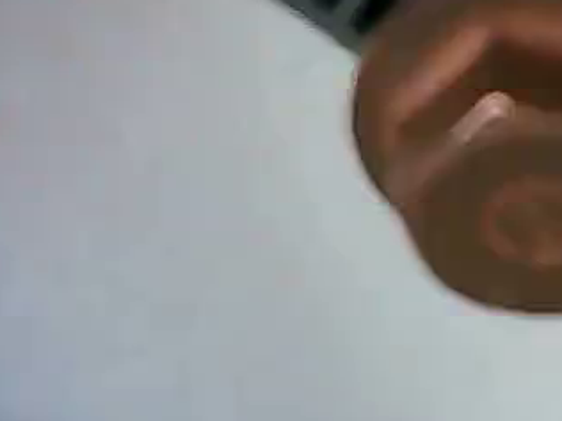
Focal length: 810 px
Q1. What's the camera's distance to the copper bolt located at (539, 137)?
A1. 6.0 cm

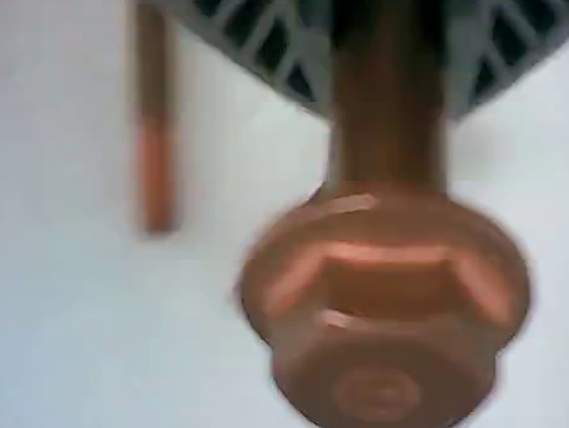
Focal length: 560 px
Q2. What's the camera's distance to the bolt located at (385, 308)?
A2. 6.3 cm

